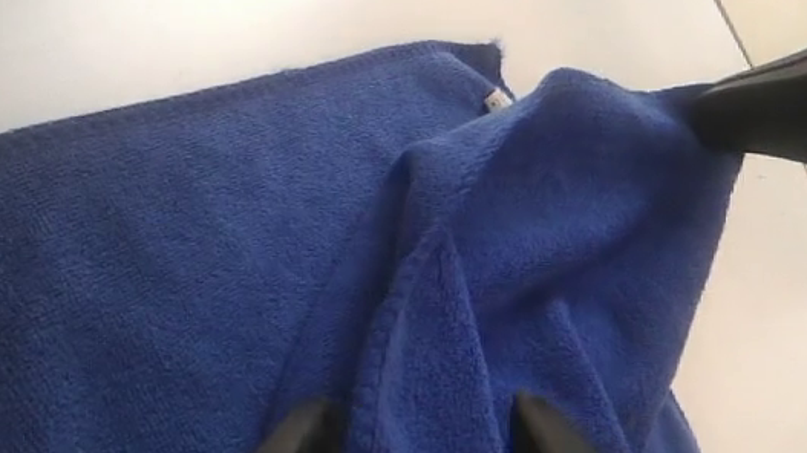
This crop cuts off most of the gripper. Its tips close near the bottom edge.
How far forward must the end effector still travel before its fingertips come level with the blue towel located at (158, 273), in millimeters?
About 62 mm, forward only.
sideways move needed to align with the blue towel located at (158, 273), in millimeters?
It comes to 61 mm to the left.
